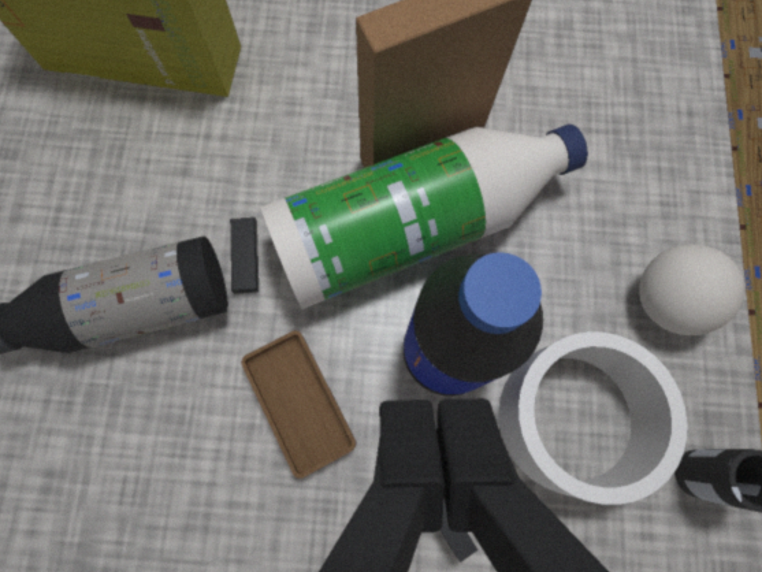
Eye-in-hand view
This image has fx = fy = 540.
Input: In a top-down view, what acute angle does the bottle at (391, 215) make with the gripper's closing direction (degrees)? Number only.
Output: 22
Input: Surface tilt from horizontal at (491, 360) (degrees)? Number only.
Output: 60
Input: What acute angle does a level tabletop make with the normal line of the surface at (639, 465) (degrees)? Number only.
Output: 0
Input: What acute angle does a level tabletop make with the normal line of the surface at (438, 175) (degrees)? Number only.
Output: 89
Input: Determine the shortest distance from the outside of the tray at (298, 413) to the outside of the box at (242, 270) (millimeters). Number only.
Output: 36
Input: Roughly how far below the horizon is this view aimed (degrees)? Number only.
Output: 74
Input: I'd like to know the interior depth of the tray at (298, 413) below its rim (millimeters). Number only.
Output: 8
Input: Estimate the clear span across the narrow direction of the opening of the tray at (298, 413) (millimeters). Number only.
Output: 37
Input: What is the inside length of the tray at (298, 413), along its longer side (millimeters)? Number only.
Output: 78
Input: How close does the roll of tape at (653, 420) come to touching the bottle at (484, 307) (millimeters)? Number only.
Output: 12
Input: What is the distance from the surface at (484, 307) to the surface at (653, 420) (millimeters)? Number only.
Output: 176
